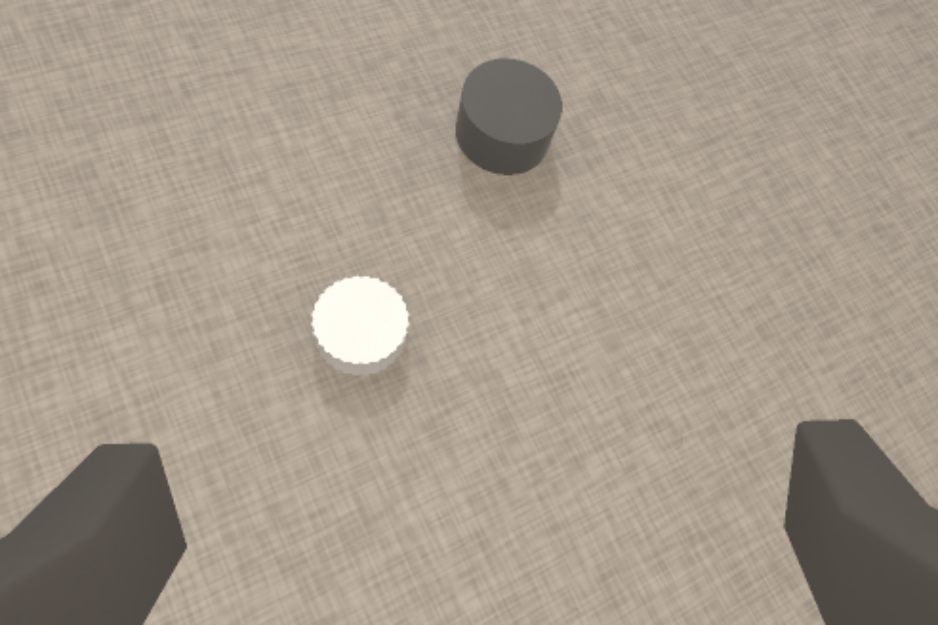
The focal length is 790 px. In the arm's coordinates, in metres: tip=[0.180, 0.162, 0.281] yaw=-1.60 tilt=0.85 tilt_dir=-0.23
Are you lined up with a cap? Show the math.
Cap: at (359, 324)
Going straight down, the gripper lands at: (403, 575)
Error right in the image ≈ -0.021 m
Error up in the image ≈ 0.090 m
Image right, in the arm's axes = (cos(yaw), sin(yaw)) = (cos(-1.60), sin(-1.60)) = (-0.029, -1.000)
Image up, in the arm's axes = (-sin(yaw), cos(yaw)) = (1.000, -0.029)
Move = error right × image right + error up × image up = -0.021 × (-0.029, -1.000) + 0.090 × (1.000, -0.029) = (0.091, 0.018) m
New position = tip + move = (0.180, 0.162) + (0.091, 0.018) = (0.271, 0.180) m
Length of the move = √(0.091² + 0.018²) = 0.093 m
Lined up (within 0.02 m)? 0.093 ≥ 0.02, so no
